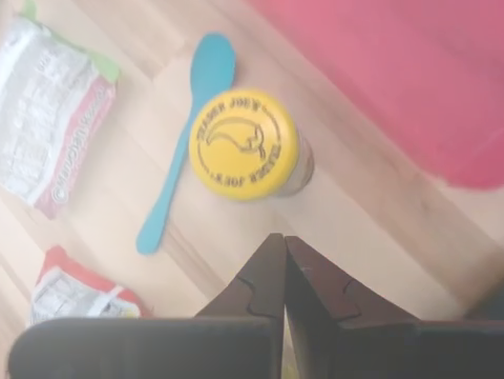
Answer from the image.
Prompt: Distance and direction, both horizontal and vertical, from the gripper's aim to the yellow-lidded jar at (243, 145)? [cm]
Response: Left by 1.5 cm, up by 2.2 cm

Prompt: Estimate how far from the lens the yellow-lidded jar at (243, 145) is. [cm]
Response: 15.0 cm

